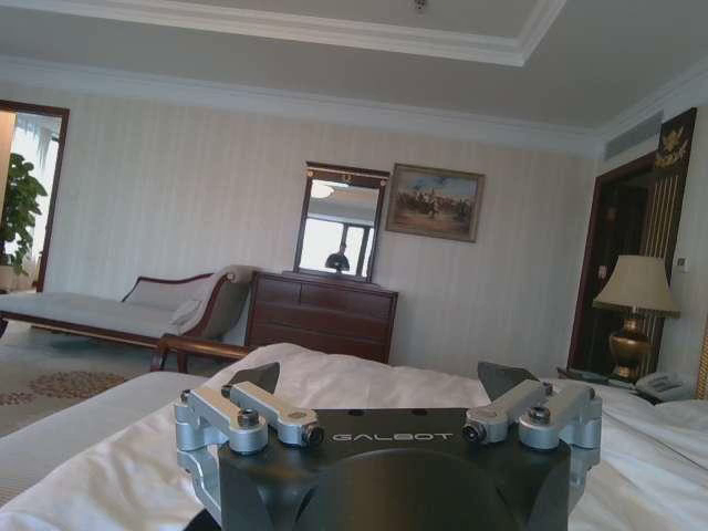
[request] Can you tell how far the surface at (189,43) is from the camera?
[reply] ~3.07 m
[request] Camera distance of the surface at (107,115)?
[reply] ~3.83 m
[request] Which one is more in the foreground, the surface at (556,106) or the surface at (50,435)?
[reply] The surface at (50,435)
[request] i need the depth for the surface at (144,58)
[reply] ~3.42 m
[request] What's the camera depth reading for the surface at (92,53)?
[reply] ~3.48 m
